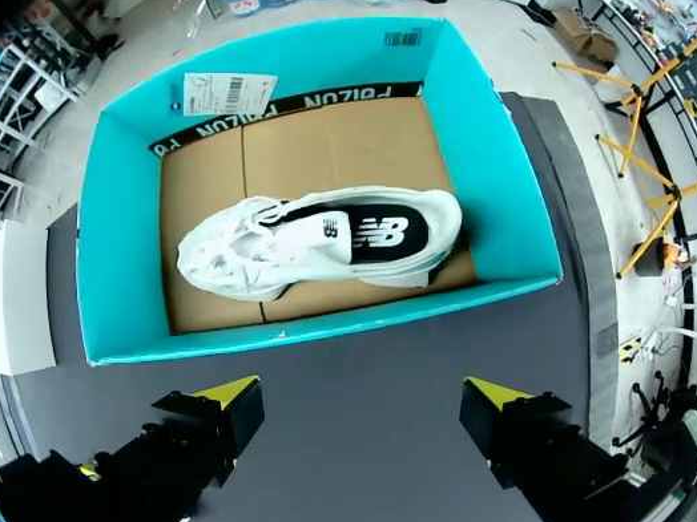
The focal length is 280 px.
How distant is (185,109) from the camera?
26.6 centimetres

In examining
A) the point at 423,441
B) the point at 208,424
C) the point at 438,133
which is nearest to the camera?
the point at 208,424

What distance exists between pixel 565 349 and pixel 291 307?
382mm

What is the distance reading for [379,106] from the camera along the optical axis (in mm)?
340

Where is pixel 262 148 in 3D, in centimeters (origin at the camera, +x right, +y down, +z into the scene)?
(-11.4, -15.0, 33.8)

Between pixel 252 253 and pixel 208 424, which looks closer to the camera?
pixel 208 424

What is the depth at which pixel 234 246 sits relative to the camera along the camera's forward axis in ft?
0.765

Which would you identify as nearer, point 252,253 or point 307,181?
point 252,253

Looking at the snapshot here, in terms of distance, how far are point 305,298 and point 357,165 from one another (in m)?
0.171

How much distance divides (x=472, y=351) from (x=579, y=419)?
0.263m

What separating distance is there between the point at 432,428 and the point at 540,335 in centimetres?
19.0

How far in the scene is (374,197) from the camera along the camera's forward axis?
25.0cm

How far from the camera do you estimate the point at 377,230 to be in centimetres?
27.1

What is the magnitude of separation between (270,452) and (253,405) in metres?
0.281

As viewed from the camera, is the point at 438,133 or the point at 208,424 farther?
the point at 438,133

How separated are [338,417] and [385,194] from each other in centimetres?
25.5

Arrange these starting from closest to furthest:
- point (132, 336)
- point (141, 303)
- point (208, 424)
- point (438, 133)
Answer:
point (208, 424)
point (132, 336)
point (141, 303)
point (438, 133)

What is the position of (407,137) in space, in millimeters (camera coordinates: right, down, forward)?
(75, -162, 334)

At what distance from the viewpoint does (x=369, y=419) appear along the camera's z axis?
0.294 m

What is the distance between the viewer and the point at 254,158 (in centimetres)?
33.6

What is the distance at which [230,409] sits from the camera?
7.5 centimetres

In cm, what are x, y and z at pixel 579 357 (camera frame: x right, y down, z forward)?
(34.4, 13.9, 29.3)

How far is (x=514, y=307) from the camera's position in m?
0.307
